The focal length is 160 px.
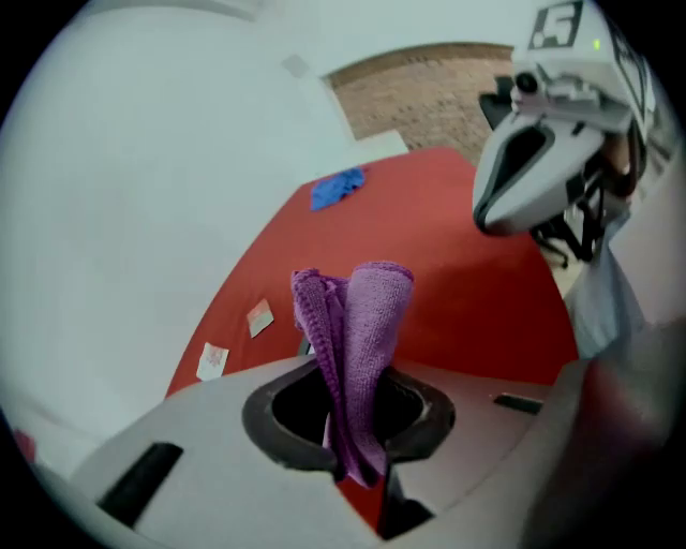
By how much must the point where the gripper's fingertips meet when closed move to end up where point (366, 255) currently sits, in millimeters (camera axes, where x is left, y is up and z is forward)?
(-36, 90, 207)

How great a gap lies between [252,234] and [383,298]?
0.665m

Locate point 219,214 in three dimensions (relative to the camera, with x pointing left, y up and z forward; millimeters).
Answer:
(433, 205, 462)

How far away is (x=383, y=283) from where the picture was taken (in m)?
0.085

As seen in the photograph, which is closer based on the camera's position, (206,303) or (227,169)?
(206,303)

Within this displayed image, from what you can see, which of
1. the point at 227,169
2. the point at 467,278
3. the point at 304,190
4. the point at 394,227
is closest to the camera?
the point at 467,278

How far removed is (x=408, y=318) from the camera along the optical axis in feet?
0.688

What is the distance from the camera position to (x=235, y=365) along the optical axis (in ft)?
0.842

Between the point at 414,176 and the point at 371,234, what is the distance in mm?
315

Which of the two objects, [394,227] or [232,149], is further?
[232,149]

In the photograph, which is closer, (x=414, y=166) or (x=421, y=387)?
(x=421, y=387)

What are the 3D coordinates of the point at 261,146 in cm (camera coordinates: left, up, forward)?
(39.4, 60.8, 60.0)

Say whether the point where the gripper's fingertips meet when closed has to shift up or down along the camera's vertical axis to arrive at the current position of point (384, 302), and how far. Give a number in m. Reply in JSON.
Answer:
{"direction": "up", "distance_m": 0.038}

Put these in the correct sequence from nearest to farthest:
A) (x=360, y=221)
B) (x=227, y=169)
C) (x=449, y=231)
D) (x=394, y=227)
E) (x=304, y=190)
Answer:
(x=449, y=231)
(x=394, y=227)
(x=360, y=221)
(x=227, y=169)
(x=304, y=190)

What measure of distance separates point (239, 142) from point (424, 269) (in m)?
0.835

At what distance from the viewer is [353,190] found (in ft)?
1.777

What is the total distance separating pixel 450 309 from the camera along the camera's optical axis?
0.194 m

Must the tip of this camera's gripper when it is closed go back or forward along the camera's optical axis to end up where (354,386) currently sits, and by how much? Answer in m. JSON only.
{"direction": "back", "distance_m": 0.041}

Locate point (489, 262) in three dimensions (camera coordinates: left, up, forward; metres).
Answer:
(-0.233, 0.019, 0.208)

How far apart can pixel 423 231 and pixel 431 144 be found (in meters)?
1.826

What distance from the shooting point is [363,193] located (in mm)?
502

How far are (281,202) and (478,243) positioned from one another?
80.4cm

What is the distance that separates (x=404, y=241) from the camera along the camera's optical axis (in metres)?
0.304

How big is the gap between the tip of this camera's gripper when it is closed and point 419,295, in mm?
156

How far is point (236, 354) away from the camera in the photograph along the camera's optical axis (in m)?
0.273

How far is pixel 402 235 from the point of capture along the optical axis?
0.316m

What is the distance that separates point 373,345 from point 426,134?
2.211 metres
